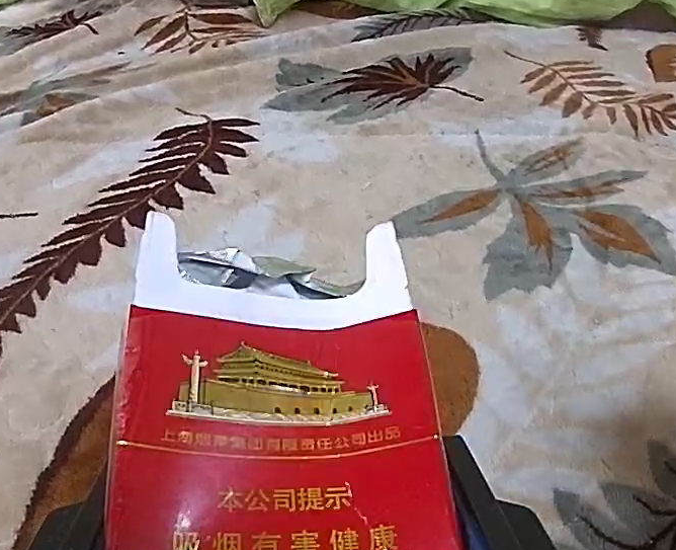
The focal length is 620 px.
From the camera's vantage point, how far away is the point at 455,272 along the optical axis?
10.76 inches

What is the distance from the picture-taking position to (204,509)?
87 millimetres

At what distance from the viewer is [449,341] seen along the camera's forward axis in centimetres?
23.7

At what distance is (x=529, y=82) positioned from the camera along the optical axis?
17.86 inches

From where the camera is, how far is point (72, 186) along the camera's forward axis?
1.045 ft

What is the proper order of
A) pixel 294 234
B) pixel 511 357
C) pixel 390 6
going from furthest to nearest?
pixel 390 6 → pixel 294 234 → pixel 511 357

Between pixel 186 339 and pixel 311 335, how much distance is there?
0.86 inches

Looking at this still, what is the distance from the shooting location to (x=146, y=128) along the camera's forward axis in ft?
1.218

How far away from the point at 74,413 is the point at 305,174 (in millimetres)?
185

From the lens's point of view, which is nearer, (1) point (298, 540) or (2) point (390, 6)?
(1) point (298, 540)

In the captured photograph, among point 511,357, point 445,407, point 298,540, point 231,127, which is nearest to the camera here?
point 298,540

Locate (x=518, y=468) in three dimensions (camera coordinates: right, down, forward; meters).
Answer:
(0.059, 0.062, 0.189)

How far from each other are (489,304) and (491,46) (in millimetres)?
340

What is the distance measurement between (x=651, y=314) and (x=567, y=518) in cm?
11.8

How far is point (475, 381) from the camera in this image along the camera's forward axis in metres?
0.221

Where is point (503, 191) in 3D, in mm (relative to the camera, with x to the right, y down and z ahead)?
(90, -45, 329)

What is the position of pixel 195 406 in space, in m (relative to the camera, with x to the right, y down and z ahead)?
(-0.023, 0.021, 0.098)

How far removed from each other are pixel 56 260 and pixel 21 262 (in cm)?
1.8

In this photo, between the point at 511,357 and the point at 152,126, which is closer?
the point at 511,357

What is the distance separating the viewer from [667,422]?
0.663 ft

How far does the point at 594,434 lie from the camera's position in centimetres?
20.0

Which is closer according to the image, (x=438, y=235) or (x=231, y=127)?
(x=438, y=235)

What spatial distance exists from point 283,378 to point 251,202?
219mm
